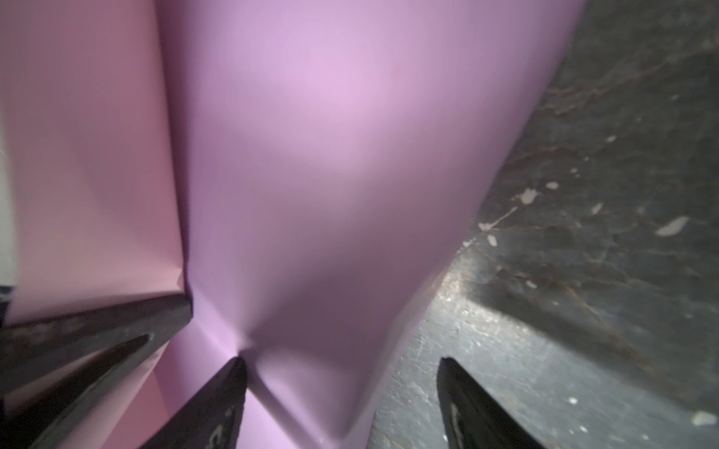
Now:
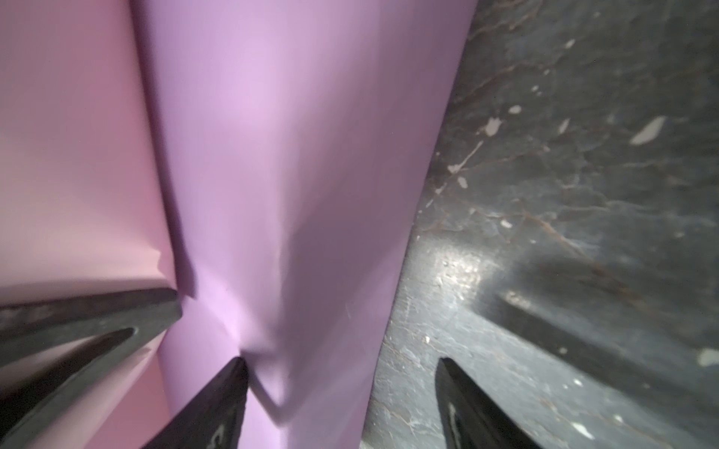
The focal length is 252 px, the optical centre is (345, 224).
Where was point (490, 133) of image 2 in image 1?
[525, 201]
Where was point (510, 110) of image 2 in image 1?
[547, 185]
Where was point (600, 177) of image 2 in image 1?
[625, 257]
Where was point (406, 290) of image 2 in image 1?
[421, 331]
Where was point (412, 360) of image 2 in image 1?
[420, 396]
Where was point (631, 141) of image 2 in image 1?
[657, 232]
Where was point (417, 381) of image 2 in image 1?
[423, 415]
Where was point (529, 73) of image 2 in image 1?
[570, 156]
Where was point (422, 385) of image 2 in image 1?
[428, 419]
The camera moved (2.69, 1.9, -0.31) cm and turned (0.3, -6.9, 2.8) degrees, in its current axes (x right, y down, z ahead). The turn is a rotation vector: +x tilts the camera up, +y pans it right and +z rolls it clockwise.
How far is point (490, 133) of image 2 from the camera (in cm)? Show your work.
Same point in image 1: (525, 201)
Lens distortion: small
Without the rotation = (525, 201) rotated by (-0.3, 6.9, -2.8) degrees = (574, 190)
Disparity in x = 574 - 490 = 84 px
Pixels from centre = 574 - 345 = 229 px
Depth = (focal length × move right - pixels from centre × move ahead) / disparity = (252 × 2.69 - 229 × (-0.31)) / 84 = (677.88 - (-70.99)) / 84 = 748.87 / 84 = 8.9 cm
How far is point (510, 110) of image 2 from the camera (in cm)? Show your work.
Same point in image 1: (547, 185)
Lens distortion: small
Without the rotation = (547, 185) rotated by (-0.3, 6.9, -2.8) degrees = (600, 170)
Disparity in x = 600 - 510 = 90 px
Pixels from centre = 600 - 345 = 255 px
Depth = (focal length × move right - pixels from centre × move ahead) / disparity = (252 × 2.69 - 255 × (-0.31)) / 90 = (677.88 - (-79.05)) / 90 = 756.93 / 90 = 8.4 cm
